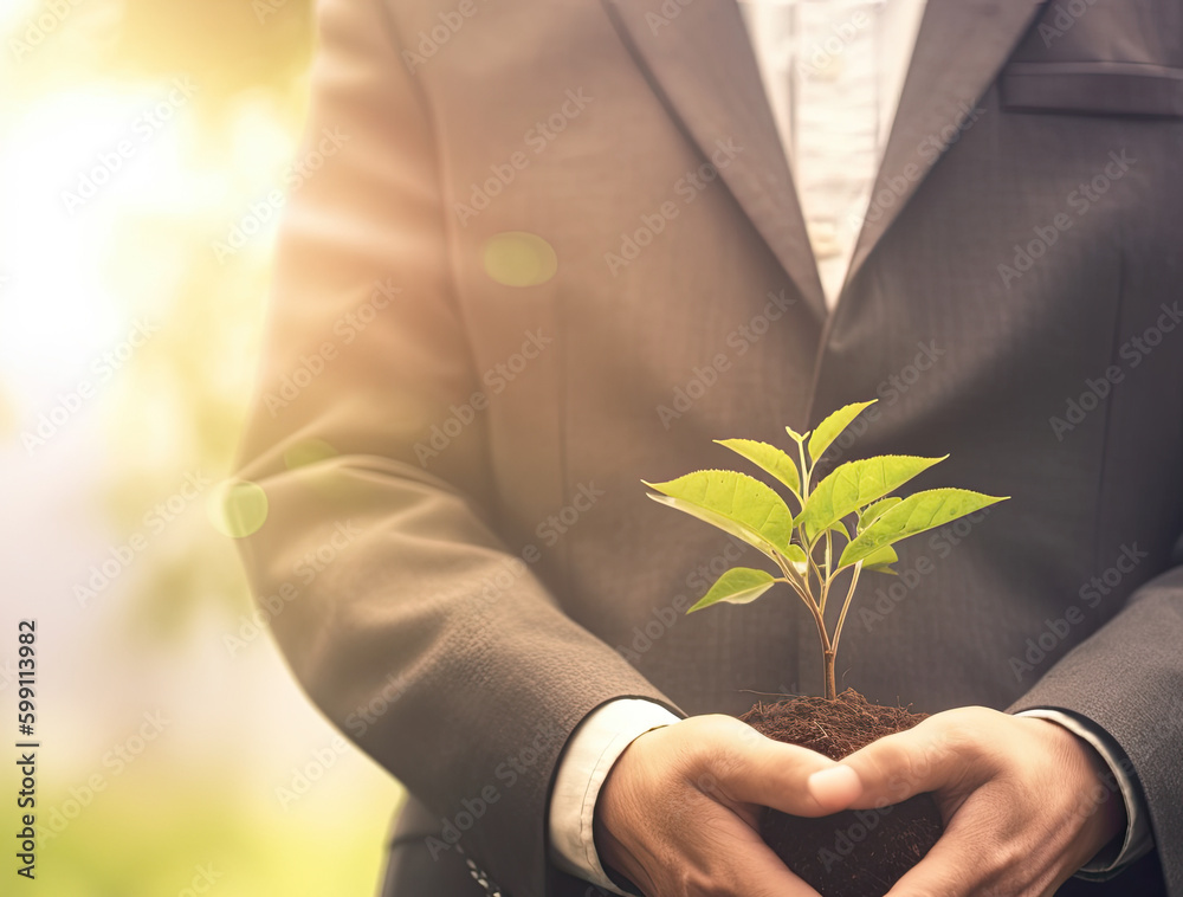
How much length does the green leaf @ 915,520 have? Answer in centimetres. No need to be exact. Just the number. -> 8
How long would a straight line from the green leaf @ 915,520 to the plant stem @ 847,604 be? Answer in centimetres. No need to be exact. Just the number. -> 5
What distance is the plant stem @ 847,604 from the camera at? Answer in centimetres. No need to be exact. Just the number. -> 52
